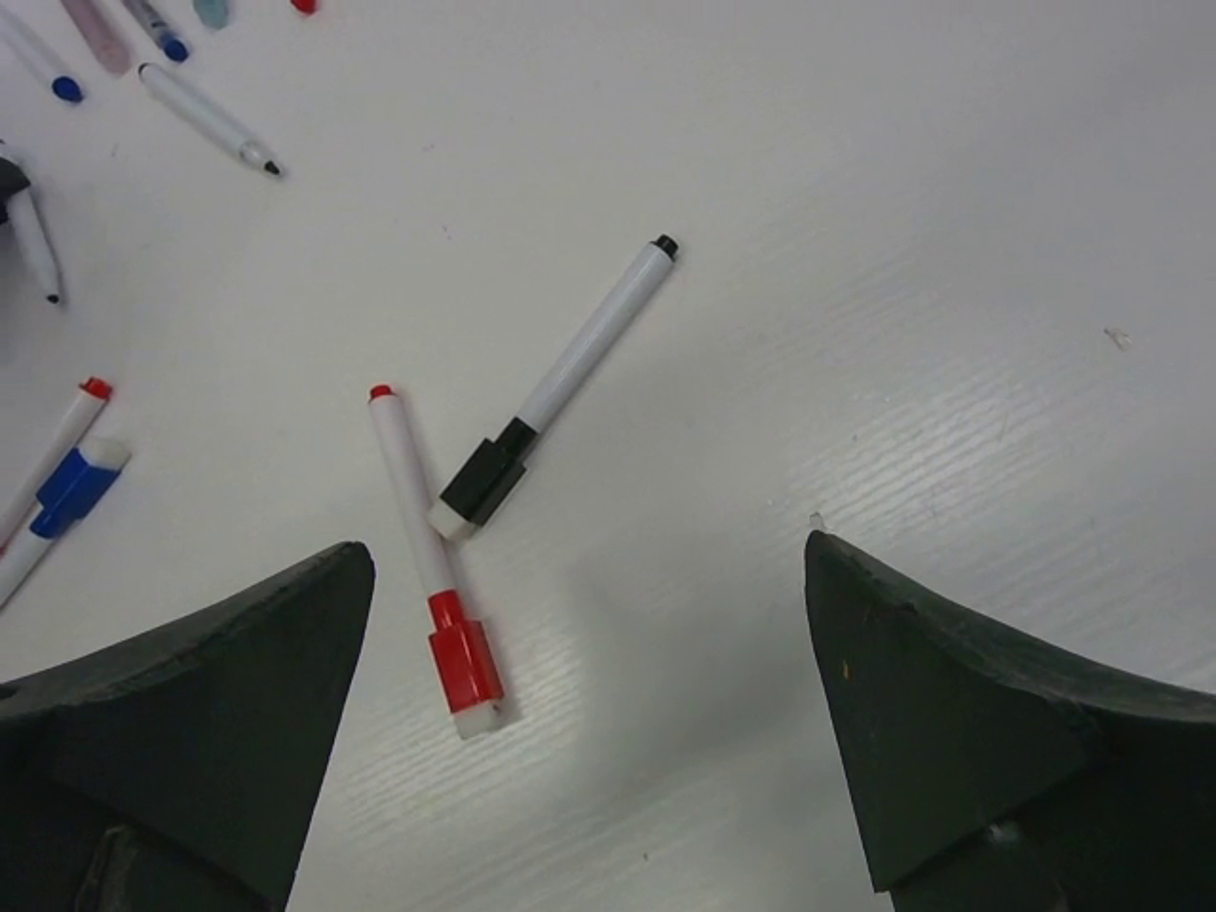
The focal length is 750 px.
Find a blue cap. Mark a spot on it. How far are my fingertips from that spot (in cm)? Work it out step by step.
Where the fingertips would meet: pixel (585, 558), depth ~ 14.9 cm
Blue cap: pixel (73, 489), depth ~ 25.9 cm
Forward = object depth - fingertip depth = 25.9 - 14.9 = 11.0 cm
Right of the fingertips ~ -18.2 cm
Down from the fingertips ~ -1.0 cm
Distance = sqrt(forward**2 + right**2 + down**2) = sqrt(11.0**2 + (-18.2)**2 + (-1.0)**2) = 21.3 cm
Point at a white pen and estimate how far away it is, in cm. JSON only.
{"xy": [179, 95], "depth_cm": 29.2}
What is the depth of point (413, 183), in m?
0.261
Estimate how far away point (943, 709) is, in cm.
8.7
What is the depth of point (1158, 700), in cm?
7.0
